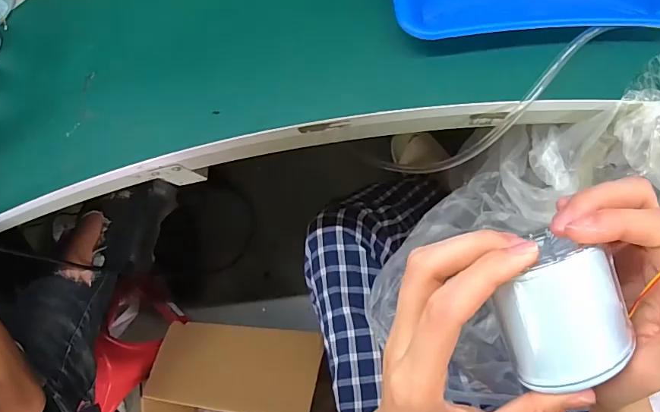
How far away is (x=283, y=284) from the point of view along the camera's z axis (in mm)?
1136

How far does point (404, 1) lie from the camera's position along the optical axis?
0.37 m

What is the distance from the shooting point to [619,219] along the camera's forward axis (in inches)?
5.93

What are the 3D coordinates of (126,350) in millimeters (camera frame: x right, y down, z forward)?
(-414, 249, 828)

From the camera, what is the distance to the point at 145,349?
85.6cm

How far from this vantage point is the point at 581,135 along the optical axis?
1.215ft

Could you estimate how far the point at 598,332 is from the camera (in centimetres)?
15.9

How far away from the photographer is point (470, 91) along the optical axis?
35.9 cm

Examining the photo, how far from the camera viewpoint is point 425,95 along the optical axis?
0.37m

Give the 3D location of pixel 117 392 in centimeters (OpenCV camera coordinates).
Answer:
(-43.8, 32.2, 79.5)

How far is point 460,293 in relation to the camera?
16.1 centimetres

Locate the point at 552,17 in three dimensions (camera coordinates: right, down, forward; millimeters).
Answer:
(169, -166, 337)
